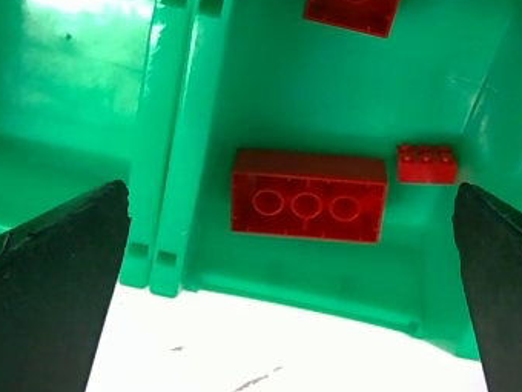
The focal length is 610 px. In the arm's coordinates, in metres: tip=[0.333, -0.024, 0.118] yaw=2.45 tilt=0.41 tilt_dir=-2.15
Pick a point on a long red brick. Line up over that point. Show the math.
Long red brick: pixel (310, 194)
Where the gripper would land: (313, 49)
Gap right in the image: about 0.000 m
Gap up in the image: about -0.057 m
Image right, in the arm's axes = (cos(yaw), sin(yaw)) = (cos(2.45), sin(2.45)) = (-0.770, 0.638)
Image up, in the arm's axes = (-sin(yaw), cos(yaw)) = (-0.638, -0.770)
Move = gap right * image right + gap up * image up = 0.000 * (-0.770, 0.638) + (-0.057) * (-0.638, -0.770) = (0.036, 0.044) m
Target = tip + move = (0.333, -0.024) + (0.036, 0.044) = (0.369, 0.020) m
Distance to move = sqrt(0.036^2 + 0.044^2) = 0.057 m
Lined up before the move (within 0.02 m)? 0.057 >= 0.02, so no
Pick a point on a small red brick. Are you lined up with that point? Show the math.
Small red brick: pixel (429, 161)
Where the gripper would land: (313, 49)
Gap right in the image: about 0.049 m
Gap up in the image: about -0.045 m
Image right, in the arm's axes = (cos(yaw), sin(yaw)) = (cos(2.45), sin(2.45)) = (-0.770, 0.638)
Image up, in the arm's axes = (-sin(yaw), cos(yaw)) = (-0.638, -0.770)
Move = gap right * image right + gap up * image up = 0.049 * (-0.770, 0.638) + (-0.045) * (-0.638, -0.770) = (-0.009, 0.066) m
Target = tip + move = (0.333, -0.024) + (-0.009, 0.066) = (0.324, 0.042) m
Distance to move = sqrt((-0.009)^2 + 0.066^2) = 0.067 m
Lined up (within 0.02 m)? 0.067 >= 0.02, so no
